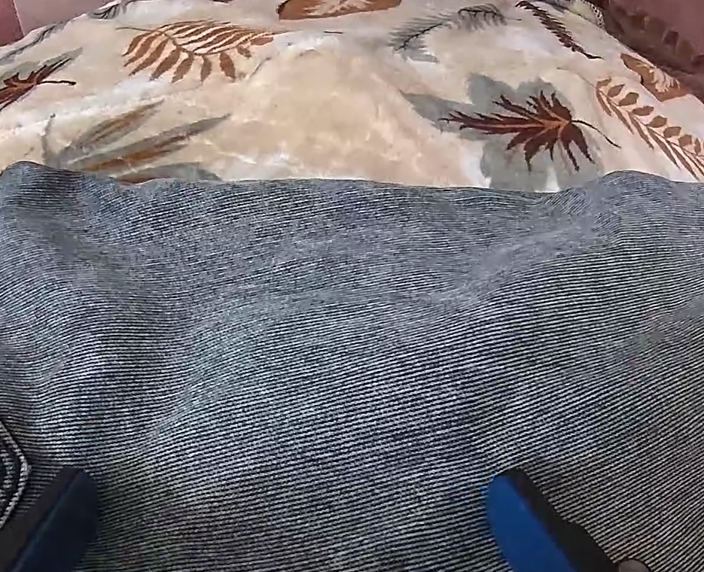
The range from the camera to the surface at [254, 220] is 15 cm.
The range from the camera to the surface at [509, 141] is 24 cm.
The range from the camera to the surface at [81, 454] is 9 cm.
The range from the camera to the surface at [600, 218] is 17 cm.
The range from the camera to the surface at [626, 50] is 48 cm.
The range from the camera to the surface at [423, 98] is 25 cm.
